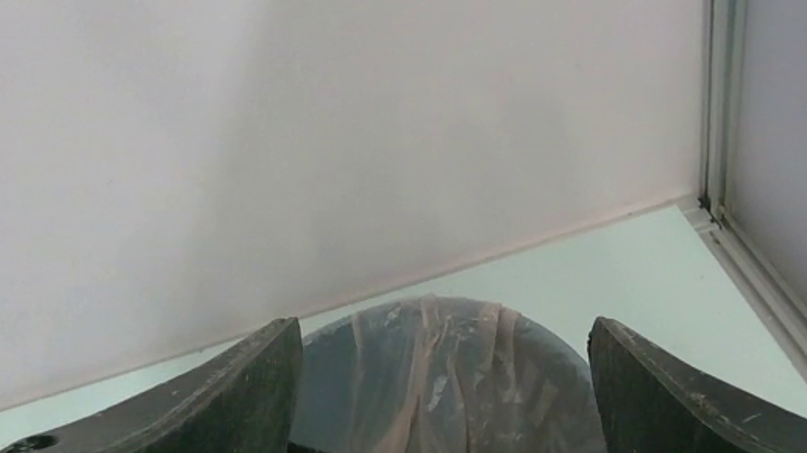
[INFO] the bagged bin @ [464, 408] offset left or right of the jaws: 1.1 cm to the right
[INFO] the bagged bin offset from the jaw tips along pointing direction: 9.0 cm
